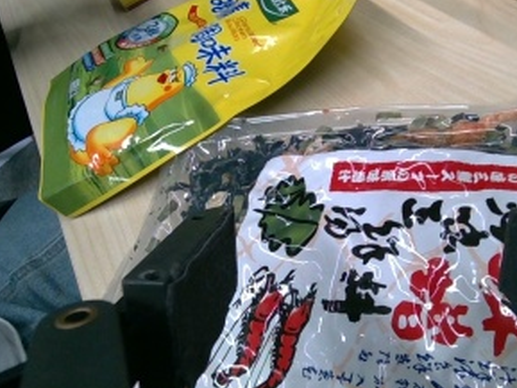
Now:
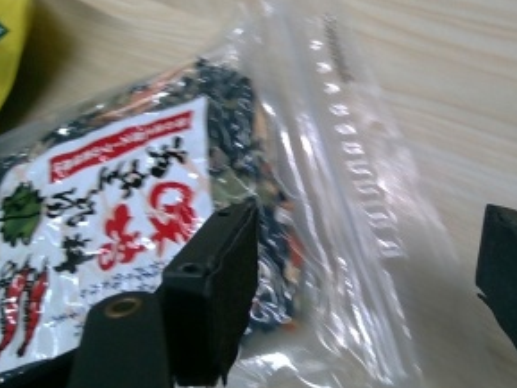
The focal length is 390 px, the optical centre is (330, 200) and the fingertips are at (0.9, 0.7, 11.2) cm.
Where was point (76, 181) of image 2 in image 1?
[368, 201]
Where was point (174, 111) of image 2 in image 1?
out of view
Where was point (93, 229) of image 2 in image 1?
[392, 275]
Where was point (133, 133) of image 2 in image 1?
[457, 170]
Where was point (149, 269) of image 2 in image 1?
[477, 367]
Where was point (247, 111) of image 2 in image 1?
out of view
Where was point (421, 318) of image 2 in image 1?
out of view
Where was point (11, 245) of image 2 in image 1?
[269, 248]
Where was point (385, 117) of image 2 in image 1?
out of view
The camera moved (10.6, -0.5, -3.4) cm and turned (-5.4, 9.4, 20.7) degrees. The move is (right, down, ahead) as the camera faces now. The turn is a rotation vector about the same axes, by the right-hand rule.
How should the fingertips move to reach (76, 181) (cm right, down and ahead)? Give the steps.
Match in image 1: (368, 201)
Lens distortion: small
Corrected for the turn = (368, 201) rotated by (5.4, -9.4, -20.7) degrees = (297, 163)
Disparity in x = 297 - 76 = 221 px
Pixels from centre = 297 - 330 = -33 px
Depth = (focal length · move right - pixels from centre · move ahead) / disparity = (390 · 10.6 - (-33) · (-3.4)) / 221 = (4134 - 112.2) / 221 = 4021.8 / 221 = 18.2 cm
Right of the camera = (x - centre x) · depth / focal length = (76 - 330) · 18.2 / 390 = -11.9 cm
Down from the camera = (y - centre y) · depth / focal length = (181 - 200) · 18.2 / 390 = -0.9 cm
Offset = (right, down, depth) - fingertips = (-11.9, -0.9, 18.2) - (0.9, 0.7, 11.2) = (-12.8, -1.6, 7.0) cm
Would closing now pinch that exact spot? no
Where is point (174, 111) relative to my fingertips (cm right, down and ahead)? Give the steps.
Match in image 1: out of view, so can't triangulate
Estimated depth ≈ 18.0 cm
Right of the camera = (x - centre x) · depth / focal length = (174 - 330) · 18.0 / 390 = -7.2 cm
Down from the camera = (y - centre y) · depth / focal length = (111 - 200) · 18.0 / 390 = -4.1 cm
Offset = (right, down, depth) - fingertips = (-7.2, -4.1, 18.0) - (0.9, 0.7, 11.2) = (-8.1, -4.8, 6.8) cm
Would closing now pinch that exact spot? no
